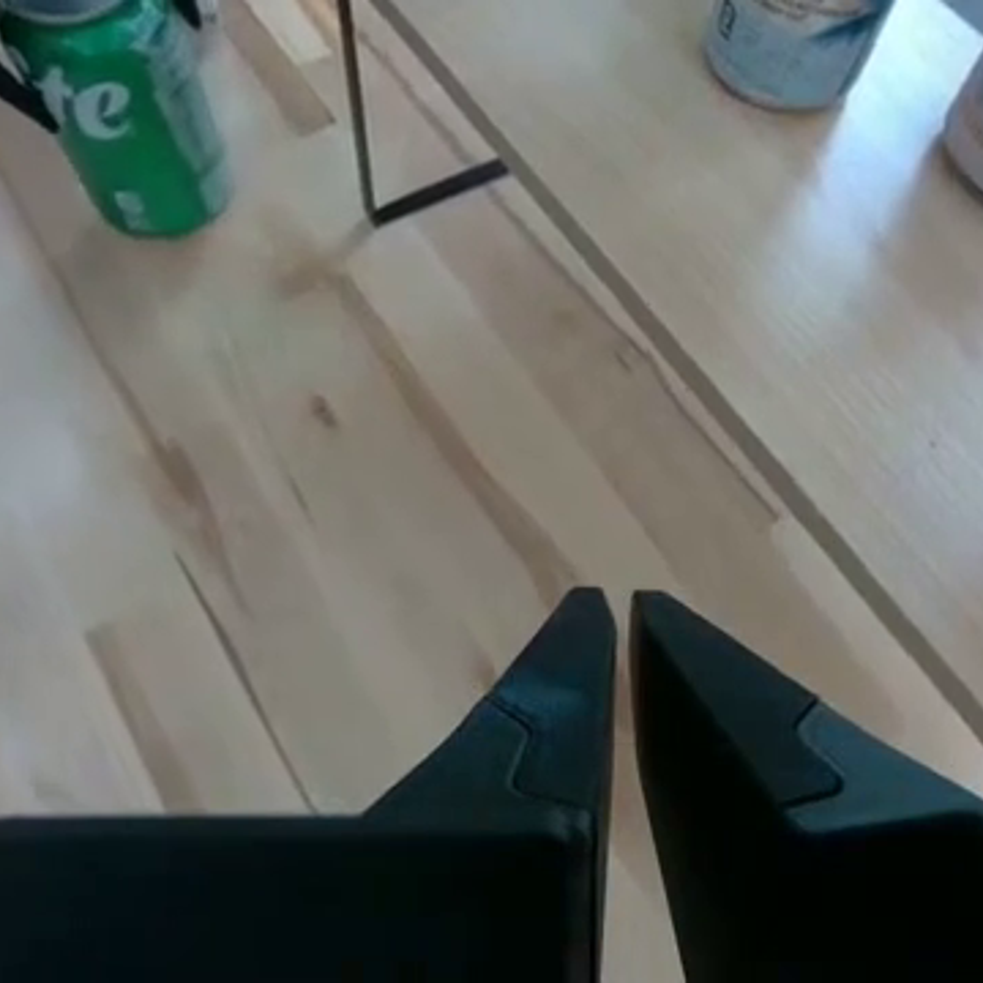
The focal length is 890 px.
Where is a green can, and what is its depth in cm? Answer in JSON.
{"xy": [102, 53], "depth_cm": 33.8}
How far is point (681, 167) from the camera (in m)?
0.293
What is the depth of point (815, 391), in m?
0.257
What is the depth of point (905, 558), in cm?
23.5
